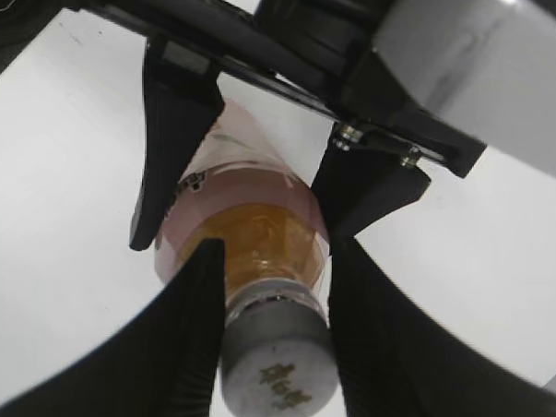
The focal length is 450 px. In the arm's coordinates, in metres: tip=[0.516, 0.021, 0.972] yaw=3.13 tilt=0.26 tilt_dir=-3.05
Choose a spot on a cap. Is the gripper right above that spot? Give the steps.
Cap: pixel (278, 369)
Where the gripper would land: (279, 276)
Error right in the image ≈ -0.008 m
Error up in the image ≈ -0.004 m
Image right, in the arm's axes = (cos(yaw), sin(yaw)) = (cos(3.13), sin(3.13)) = (-1.000, 0.012)
Image up, in the arm's axes = (-sin(yaw), cos(yaw)) = (-0.012, -1.000)
Move = error right × image right + error up × image up = -0.008 × (-1.000, 0.012) + (-0.004) × (-0.012, -1.000) = (0.008, 0.004) m
New position = tip + move = (0.516, 0.021) + (0.008, 0.004) = (0.524, 0.025) m
Distance to move = √(0.008² + 0.004²) = 0.009 m
Lined up (within 0.02 m)? 0.009 < 0.02, so yes
